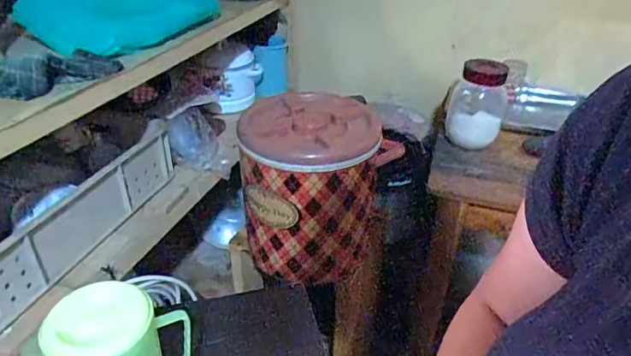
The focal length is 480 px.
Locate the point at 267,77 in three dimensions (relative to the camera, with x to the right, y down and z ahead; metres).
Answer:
(-0.155, -0.322, 1.526)

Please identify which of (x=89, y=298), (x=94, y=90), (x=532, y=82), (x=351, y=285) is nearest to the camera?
(x=89, y=298)

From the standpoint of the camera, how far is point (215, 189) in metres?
1.245

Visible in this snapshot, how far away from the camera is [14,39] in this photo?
2.817 feet

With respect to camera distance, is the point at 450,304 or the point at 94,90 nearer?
the point at 94,90

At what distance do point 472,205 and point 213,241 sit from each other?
949 mm

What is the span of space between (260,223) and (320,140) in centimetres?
20.0

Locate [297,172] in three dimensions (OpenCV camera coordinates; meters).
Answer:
(-0.031, -0.009, 0.815)

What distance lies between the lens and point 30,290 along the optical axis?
0.797 meters

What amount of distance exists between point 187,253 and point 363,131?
93.7 centimetres

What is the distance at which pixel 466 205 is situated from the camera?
1.014 m

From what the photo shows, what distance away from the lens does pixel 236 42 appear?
4.178ft

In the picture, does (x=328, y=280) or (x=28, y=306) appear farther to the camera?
(x=328, y=280)

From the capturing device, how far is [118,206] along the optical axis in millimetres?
987

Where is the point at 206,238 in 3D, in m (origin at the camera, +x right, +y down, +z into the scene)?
(-0.373, 0.206, 1.630)

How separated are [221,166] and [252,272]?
285 mm

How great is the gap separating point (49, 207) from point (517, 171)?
3.139 ft

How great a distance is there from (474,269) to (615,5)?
95.8 cm

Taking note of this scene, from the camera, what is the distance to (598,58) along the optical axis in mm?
1430

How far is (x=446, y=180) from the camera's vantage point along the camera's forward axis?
1.075m

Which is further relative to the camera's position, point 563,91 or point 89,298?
point 563,91

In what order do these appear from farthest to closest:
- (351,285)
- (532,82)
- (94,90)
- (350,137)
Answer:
(532,82) > (351,285) > (350,137) > (94,90)

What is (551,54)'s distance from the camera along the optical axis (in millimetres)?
1387
